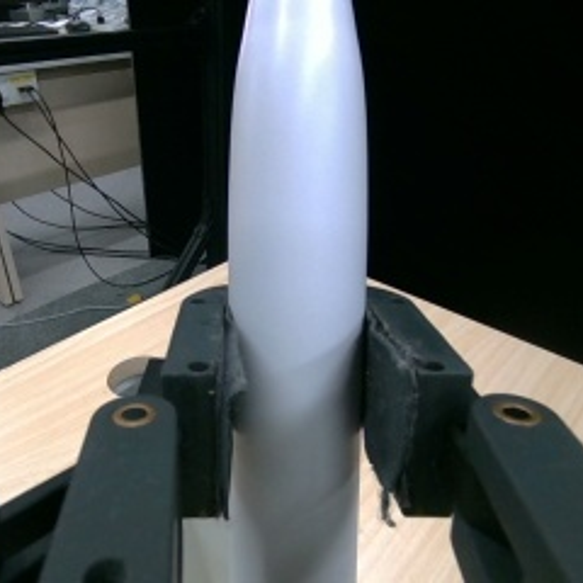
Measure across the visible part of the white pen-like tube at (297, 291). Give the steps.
Physical span: about 2.2 cm
Edge pixels: (229, 291), (363, 291)
Apparent span = 363 - 229 = 134 px
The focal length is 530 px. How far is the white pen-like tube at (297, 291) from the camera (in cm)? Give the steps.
Depth = focal length * physical span / apparent span = 530 * 2.2 / 134 = 8.7 cm
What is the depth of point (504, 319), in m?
0.94
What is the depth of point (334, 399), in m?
0.09
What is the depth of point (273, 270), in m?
0.08
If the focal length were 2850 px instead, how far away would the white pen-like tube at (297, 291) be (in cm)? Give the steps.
Depth = focal length * physical span / apparent span = 2850 * 2.2 / 134 = 46.8 cm
